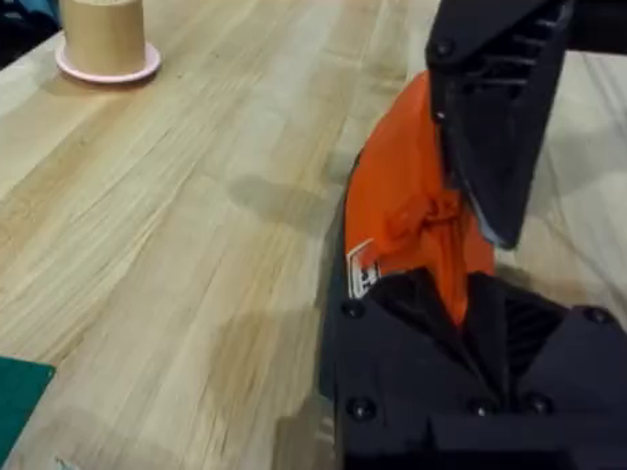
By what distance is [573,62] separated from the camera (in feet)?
1.943

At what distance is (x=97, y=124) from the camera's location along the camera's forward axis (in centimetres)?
36.0

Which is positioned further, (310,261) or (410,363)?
(310,261)

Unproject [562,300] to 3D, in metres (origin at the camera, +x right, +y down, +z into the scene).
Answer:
(0.157, 0.041, 0.307)

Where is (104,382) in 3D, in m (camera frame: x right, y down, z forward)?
(-0.095, 0.068, 0.225)

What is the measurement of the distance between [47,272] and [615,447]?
0.861ft

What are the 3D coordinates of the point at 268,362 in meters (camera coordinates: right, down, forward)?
(-0.022, 0.064, 0.245)

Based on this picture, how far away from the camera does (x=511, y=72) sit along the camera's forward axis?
15.4 centimetres

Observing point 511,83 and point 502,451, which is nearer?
point 502,451

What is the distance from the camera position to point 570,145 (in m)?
0.449

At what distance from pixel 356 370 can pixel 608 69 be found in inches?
24.53

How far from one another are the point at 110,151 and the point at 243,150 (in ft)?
0.300

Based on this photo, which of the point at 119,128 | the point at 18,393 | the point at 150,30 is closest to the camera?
the point at 18,393

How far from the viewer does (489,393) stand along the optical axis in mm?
129

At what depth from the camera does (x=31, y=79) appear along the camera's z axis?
1.272 ft

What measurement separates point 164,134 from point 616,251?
13.37 inches

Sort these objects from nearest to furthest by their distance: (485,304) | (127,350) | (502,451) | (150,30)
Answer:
(502,451), (485,304), (127,350), (150,30)

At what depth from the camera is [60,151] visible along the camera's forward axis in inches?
13.11

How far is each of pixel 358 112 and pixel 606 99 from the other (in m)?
0.302

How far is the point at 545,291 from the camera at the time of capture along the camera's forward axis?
0.310 m

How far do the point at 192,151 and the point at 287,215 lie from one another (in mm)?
89

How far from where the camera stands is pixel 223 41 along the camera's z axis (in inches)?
19.10

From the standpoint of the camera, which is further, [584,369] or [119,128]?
[119,128]
